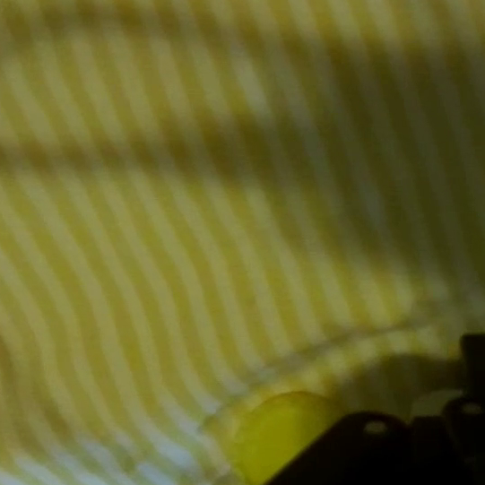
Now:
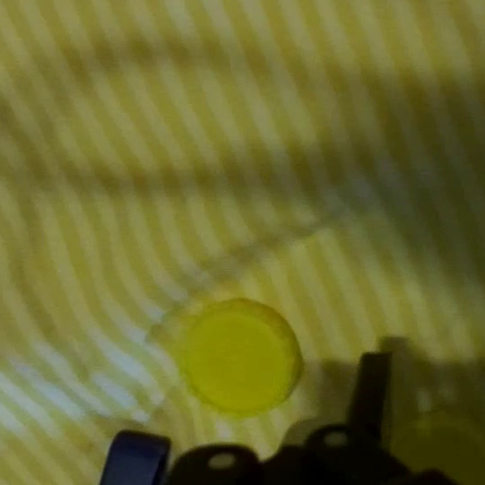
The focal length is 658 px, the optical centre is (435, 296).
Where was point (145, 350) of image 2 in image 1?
[195, 441]
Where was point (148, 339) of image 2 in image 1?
[200, 429]
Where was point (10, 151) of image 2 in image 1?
[64, 236]
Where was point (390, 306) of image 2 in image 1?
hidden
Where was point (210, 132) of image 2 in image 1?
[284, 230]
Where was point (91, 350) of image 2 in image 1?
[139, 440]
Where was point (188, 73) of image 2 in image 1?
[265, 170]
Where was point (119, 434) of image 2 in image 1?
out of view
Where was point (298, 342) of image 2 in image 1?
hidden
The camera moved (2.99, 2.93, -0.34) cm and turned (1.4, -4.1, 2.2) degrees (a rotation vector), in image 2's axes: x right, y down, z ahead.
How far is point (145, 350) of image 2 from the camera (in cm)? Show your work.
Match in image 1: (195, 441)
Lens distortion: small
Without the rotation = (195, 441) rotated by (-1.4, 4.1, -2.2) degrees = (252, 463)
Parallax in y = 463 − 350 = 113 px
Pixels from centre = 463 − 296 = 167 px
Depth = (focal length × move down − pixels from centre × move ahead) ÷ parallax = (658 × 2.93 − 167 × (-0.34)) ÷ 113 = (1927.94 − (-56.78)) ÷ 113 = 1984.72 ÷ 113 = 17.6 cm
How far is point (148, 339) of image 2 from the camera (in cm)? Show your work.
Match in image 1: (200, 429)
Lens distortion: small
Without the rotation = (200, 429) rotated by (-1.4, 4.1, -2.2) degrees = (256, 451)
Parallax in y = 451 − 339 = 112 px
Pixels from centre = 451 − 296 = 155 px
Depth = (focal length × move down − pixels from centre × move ahead) ÷ parallax = (658 × 2.93 − 155 × (-0.34)) ÷ 112 = (1927.94 − (-52.7)) ÷ 112 = 1980.64 ÷ 112 = 17.7 cm
